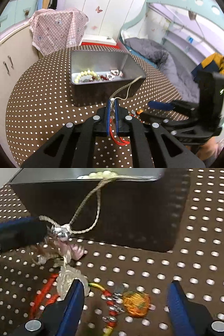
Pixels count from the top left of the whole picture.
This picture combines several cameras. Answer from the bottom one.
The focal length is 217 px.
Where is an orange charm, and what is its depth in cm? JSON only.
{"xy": [135, 302], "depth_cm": 13.5}
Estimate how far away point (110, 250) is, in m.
0.179
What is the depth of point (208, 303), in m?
0.128
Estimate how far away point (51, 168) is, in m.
0.219
